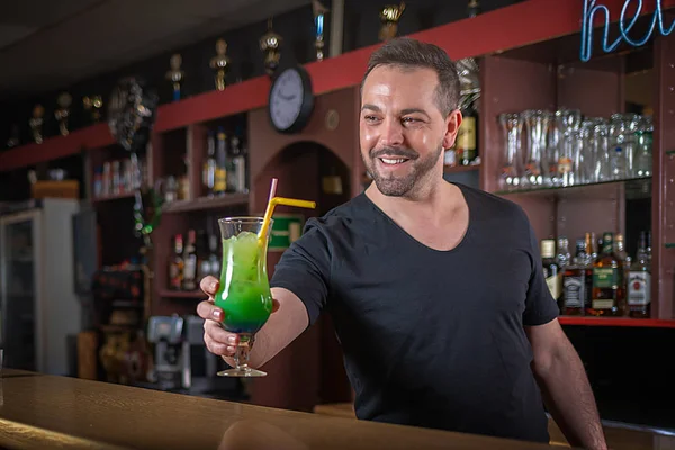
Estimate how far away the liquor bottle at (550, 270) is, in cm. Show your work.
Opposite edges: (546, 238), (557, 302)
Physical size ≈ 26.4 cm
Apparent size = √((557 − 546)² + (302 − 238)²) = 65 px
Focal length ≈ 820 px
Depth = focal length × physical size / apparent size = 820 × 26.4 / 65 = 333.0 cm
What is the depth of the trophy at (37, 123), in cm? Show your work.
Opposite edges: (37, 103), (35, 143)
Physical size ≈ 37.0 cm
Apparent size = √((37 − 35)² + (143 − 103)²) = 40 px
Depth = focal length × physical size / apparent size = 820 × 37.0 / 40 = 758.5 cm
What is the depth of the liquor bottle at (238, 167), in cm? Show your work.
Opposite edges: (236, 134), (236, 192)
Physical size ≈ 35.9 cm
Apparent size = 192 − 134 = 58 px
Depth = focal length × physical size / apparent size = 820 × 35.9 / 58 = 507.6 cm
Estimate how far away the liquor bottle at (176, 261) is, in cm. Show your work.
Opposite edges: (177, 233), (174, 289)
Physical size ≈ 39.3 cm
Apparent size = √((177 − 174)² + (289 − 233)²) = 56 px
Depth = focal length × physical size / apparent size = 820 × 39.3 / 56 = 575.5 cm
